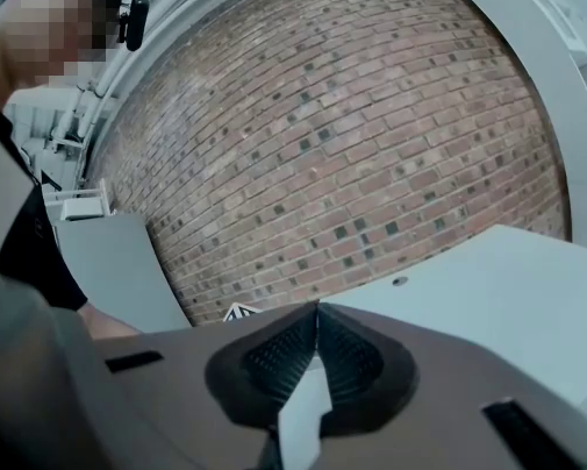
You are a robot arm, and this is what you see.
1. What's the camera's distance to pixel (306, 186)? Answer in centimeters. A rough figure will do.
approx. 62 cm
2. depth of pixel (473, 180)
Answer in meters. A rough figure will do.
approx. 0.42 m
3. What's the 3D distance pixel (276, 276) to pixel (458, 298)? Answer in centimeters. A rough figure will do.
approx. 65 cm
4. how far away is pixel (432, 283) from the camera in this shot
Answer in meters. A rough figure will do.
approx. 0.42 m
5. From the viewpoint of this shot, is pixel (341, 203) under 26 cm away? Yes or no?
no
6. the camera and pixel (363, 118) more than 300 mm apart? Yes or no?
yes
